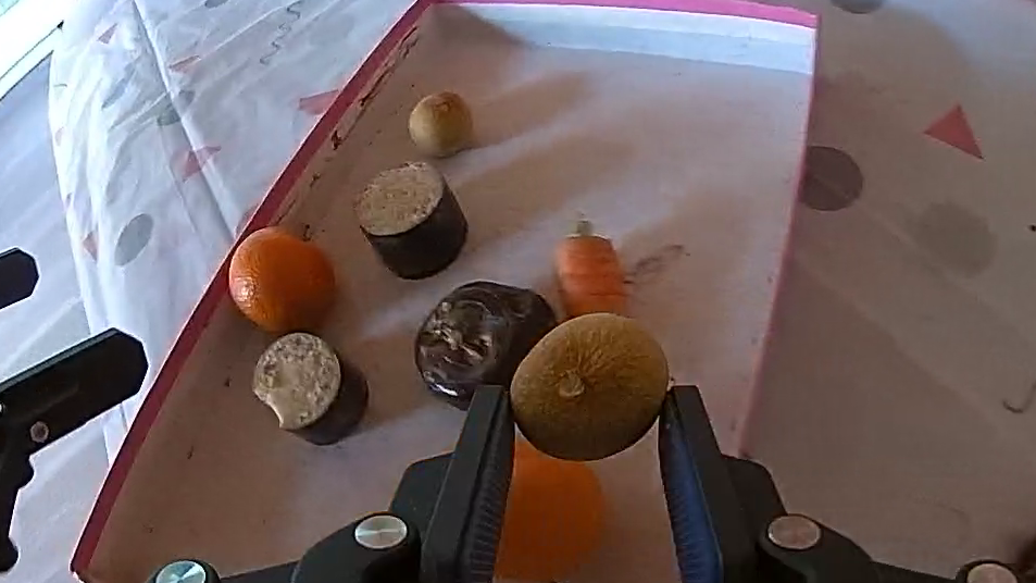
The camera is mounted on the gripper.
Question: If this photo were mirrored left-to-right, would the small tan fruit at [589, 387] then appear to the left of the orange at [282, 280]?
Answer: yes

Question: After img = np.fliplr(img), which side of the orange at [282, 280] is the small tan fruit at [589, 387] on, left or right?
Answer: left

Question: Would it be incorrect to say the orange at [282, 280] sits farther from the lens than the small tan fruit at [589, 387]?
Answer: no

